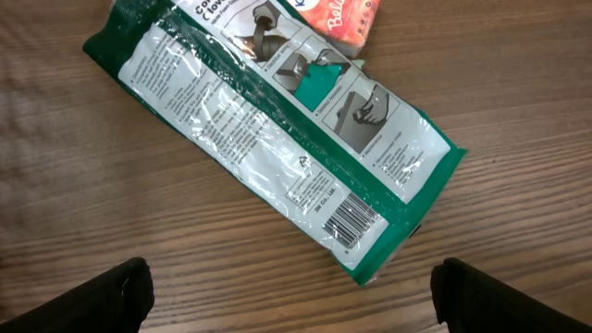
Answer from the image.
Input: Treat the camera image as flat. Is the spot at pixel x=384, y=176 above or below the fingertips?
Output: In the camera image, the spot at pixel x=384, y=176 is above the fingertips.
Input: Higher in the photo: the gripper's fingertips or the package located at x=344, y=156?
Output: In the photo, the package located at x=344, y=156 appears higher than the gripper's fingertips.
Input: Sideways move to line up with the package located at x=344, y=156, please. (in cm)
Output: My estimate is 3.6 centimetres right.
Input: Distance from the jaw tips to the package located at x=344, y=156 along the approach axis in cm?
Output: 13.5 centimetres from the fingertips.
